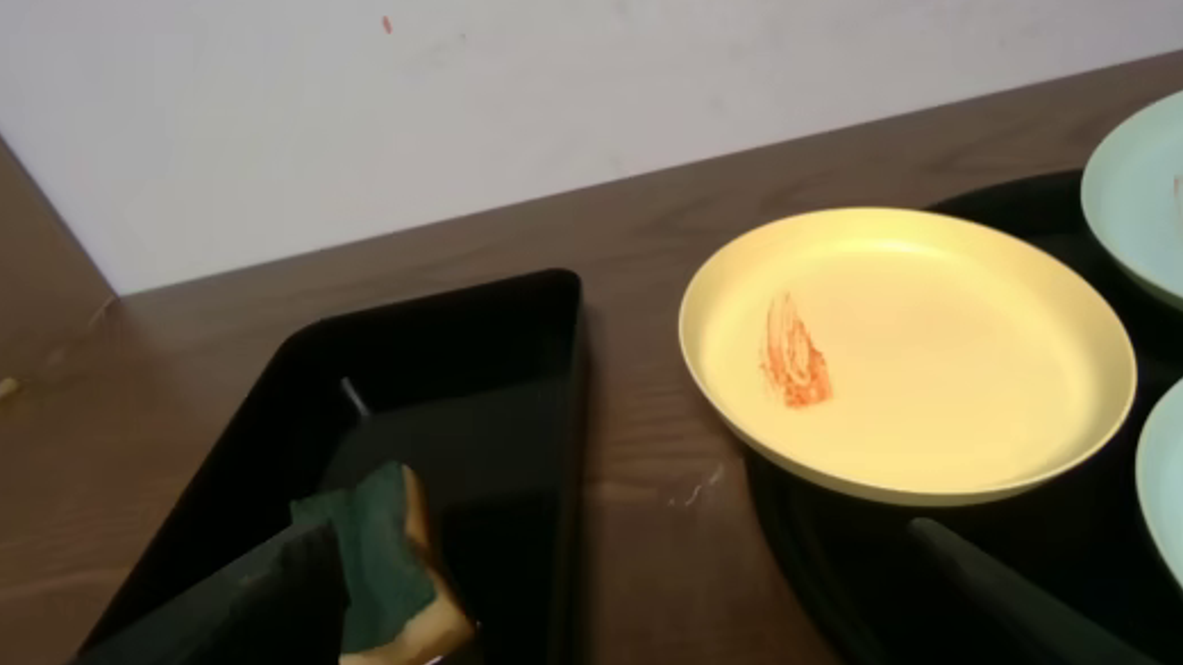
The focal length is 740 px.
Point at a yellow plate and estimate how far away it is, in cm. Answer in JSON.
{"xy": [911, 357], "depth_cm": 33.2}
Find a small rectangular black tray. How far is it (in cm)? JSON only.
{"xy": [432, 384], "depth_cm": 44.7}
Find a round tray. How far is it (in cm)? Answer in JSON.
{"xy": [925, 650], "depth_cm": 8.5}
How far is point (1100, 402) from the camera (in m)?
0.28
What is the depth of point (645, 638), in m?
0.27
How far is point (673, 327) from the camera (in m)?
0.43
